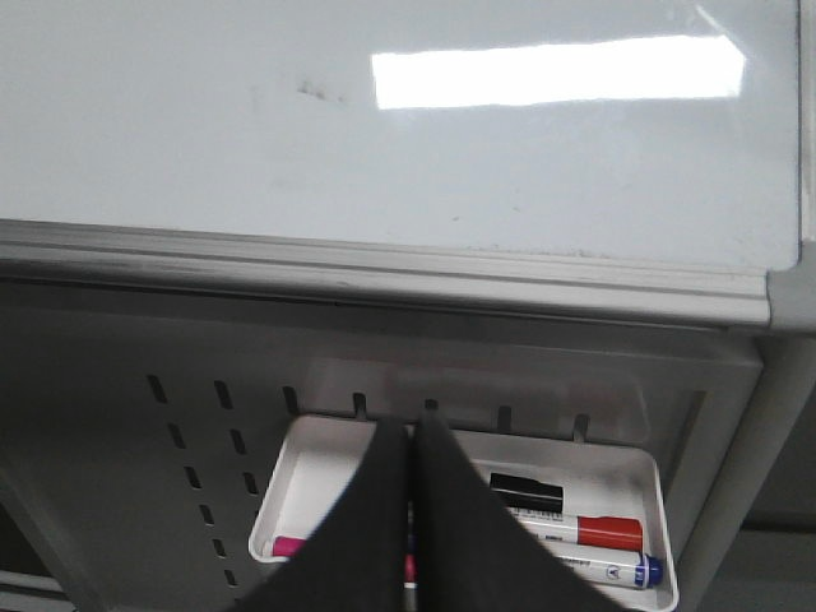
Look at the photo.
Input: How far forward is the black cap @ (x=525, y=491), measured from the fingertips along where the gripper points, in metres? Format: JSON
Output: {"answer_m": 0.175}
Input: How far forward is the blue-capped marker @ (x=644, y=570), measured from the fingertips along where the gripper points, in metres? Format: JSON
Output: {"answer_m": 0.137}
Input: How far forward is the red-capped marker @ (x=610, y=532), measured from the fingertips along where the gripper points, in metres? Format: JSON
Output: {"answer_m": 0.154}
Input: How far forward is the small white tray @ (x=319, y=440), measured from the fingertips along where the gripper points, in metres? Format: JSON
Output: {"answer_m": 0.204}
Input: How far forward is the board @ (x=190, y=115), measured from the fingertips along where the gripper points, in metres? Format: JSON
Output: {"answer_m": 0.159}
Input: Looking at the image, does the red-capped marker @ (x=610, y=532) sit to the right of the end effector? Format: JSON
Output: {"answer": true}
